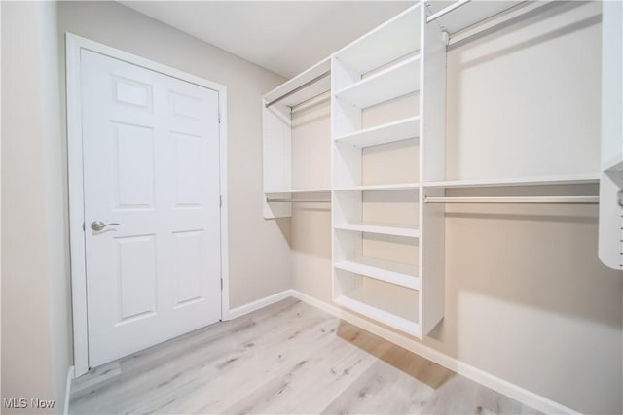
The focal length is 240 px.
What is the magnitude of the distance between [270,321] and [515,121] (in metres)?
2.37

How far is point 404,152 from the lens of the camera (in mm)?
1805

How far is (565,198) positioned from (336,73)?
59.4 inches

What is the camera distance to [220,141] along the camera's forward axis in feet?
7.12

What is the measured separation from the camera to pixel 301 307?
98.6 inches

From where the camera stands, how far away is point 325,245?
8.00 feet

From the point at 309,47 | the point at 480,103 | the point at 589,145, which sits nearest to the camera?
the point at 589,145

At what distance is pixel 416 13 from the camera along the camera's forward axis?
4.37 ft

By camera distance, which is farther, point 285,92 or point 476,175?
point 285,92

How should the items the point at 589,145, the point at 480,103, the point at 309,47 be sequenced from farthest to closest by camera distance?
the point at 309,47
the point at 480,103
the point at 589,145

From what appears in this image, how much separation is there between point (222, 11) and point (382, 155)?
5.24ft

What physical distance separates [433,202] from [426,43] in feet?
2.99

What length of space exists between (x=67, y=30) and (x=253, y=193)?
1.65 m

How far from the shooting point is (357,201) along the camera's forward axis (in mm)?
2029

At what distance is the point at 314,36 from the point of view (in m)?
1.96

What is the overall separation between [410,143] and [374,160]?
0.31 meters

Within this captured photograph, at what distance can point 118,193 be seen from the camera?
5.51 feet

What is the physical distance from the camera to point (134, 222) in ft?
5.74

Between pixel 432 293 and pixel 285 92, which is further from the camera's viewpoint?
pixel 285 92

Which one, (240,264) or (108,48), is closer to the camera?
(108,48)

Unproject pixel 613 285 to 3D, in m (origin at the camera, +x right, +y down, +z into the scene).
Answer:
(1.41, 0.36, 1.10)

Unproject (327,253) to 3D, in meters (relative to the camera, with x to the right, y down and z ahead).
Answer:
(0.16, 0.47, 2.42)

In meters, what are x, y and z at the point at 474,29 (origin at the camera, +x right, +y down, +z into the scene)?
(1.00, -1.09, 1.45)
